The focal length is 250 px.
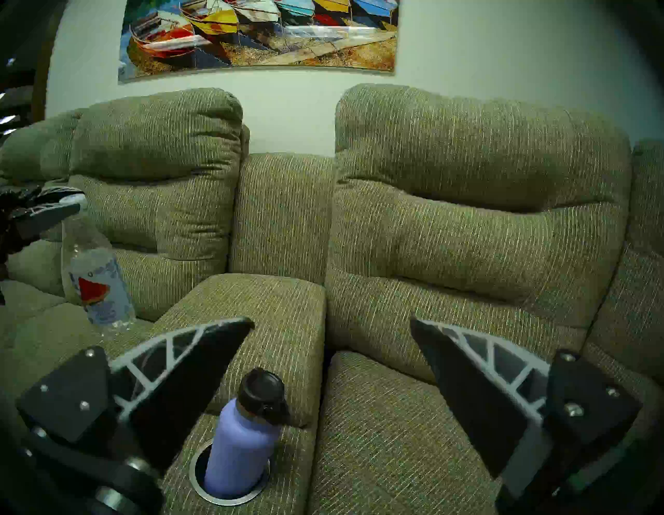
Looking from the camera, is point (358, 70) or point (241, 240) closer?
point (241, 240)

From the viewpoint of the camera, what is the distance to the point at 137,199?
0.640 metres

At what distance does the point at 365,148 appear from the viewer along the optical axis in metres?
0.583

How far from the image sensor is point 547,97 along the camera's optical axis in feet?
2.576

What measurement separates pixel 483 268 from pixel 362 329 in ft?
0.990

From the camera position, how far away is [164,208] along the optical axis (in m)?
0.633

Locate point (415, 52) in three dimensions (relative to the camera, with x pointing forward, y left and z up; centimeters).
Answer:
(80.7, -31.3, 72.0)

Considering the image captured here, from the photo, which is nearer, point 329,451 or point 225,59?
point 329,451

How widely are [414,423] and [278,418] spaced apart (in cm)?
31.1

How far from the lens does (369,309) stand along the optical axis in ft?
1.955

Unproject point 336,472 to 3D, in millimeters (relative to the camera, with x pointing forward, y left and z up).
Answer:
(342, -13, -338)

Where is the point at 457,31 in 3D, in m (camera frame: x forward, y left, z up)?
(0.754, -0.469, 0.803)

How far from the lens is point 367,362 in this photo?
0.596 m

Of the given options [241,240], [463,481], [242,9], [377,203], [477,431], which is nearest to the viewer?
[477,431]

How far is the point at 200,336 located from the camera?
0.274ft

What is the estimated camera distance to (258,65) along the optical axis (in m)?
0.870

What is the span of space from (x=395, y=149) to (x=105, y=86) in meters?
1.373

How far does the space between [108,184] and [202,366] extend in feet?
2.897

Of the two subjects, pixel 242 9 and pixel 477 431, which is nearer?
pixel 477 431

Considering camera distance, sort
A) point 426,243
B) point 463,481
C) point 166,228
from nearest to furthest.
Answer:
1. point 463,481
2. point 426,243
3. point 166,228

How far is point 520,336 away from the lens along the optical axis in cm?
45.1

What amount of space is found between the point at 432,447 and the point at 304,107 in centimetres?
106.3

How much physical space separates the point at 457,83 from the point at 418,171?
0.584 m
